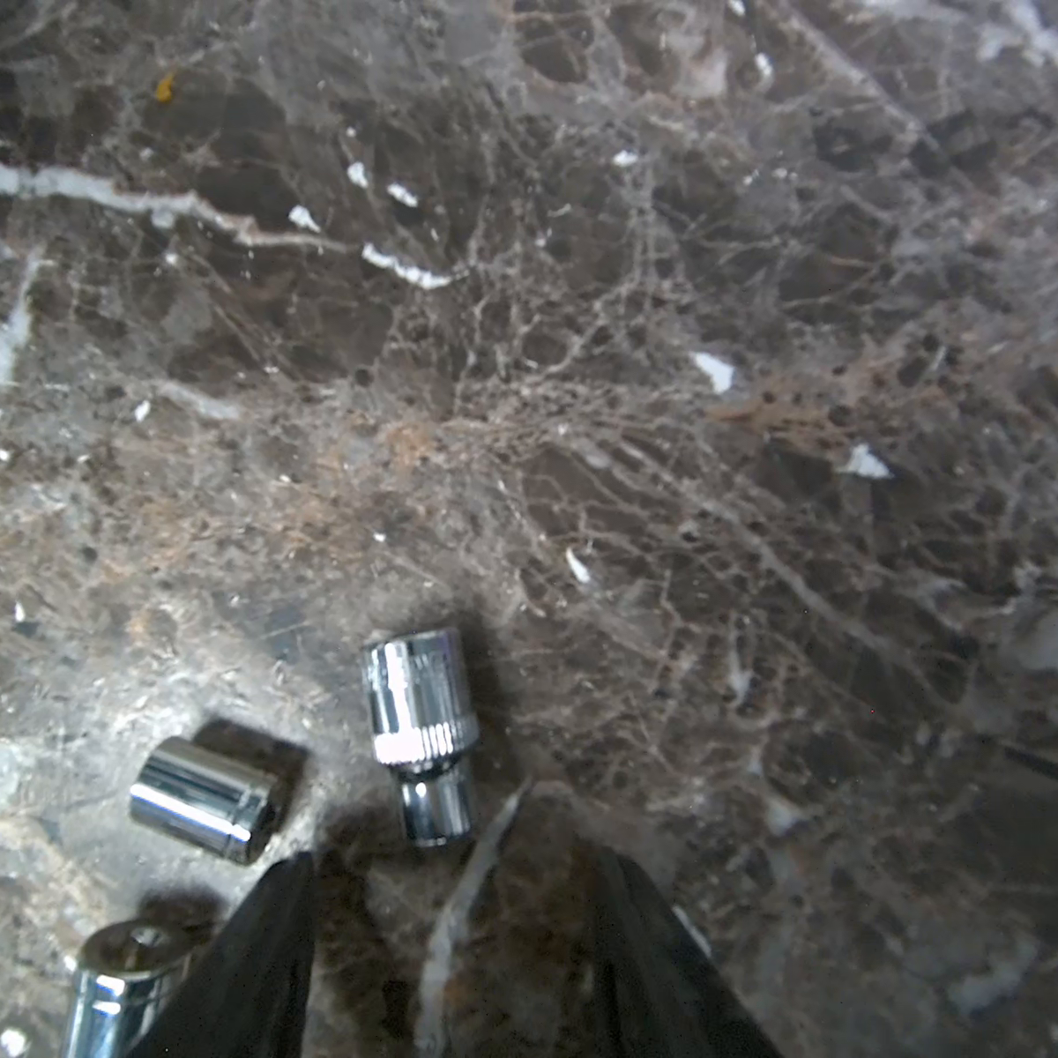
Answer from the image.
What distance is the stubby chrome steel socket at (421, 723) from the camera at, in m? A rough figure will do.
Roughly 0.09 m.
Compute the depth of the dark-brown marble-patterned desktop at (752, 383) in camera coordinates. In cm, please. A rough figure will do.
Close to 10 cm.
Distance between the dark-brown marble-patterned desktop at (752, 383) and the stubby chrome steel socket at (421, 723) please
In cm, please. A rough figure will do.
My estimate is 8 cm.
